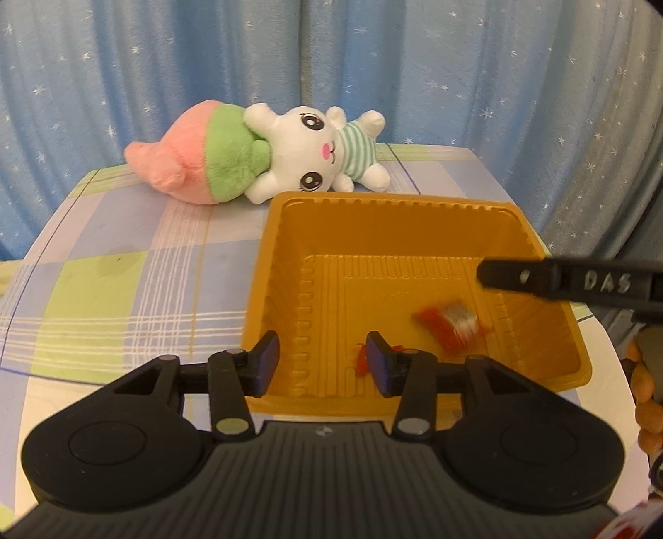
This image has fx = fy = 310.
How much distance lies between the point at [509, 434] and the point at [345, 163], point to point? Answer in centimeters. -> 37.5 centimeters
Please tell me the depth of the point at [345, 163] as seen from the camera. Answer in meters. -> 0.387 meters
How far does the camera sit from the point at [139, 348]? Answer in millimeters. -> 258 millimeters
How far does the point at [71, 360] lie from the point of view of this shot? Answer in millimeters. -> 238 millimeters
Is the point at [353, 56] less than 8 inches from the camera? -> No
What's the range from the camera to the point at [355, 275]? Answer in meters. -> 0.321 meters
